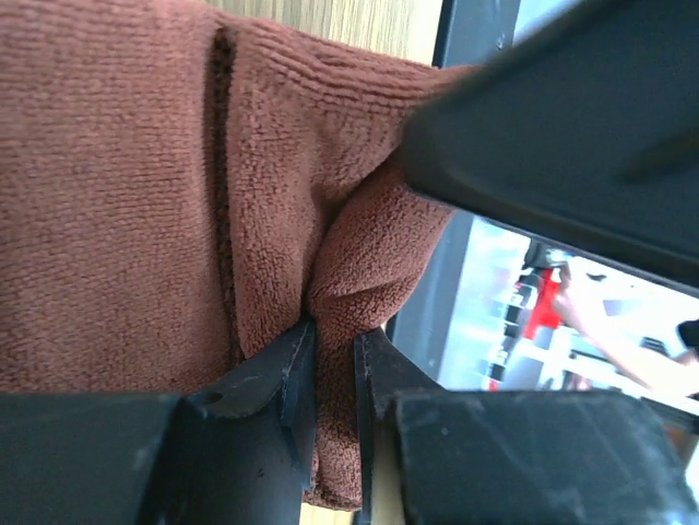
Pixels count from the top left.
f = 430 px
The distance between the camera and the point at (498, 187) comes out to 6.3 cm.
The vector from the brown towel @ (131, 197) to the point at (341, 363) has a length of 6.7 cm.
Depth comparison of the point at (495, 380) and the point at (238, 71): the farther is the point at (495, 380).
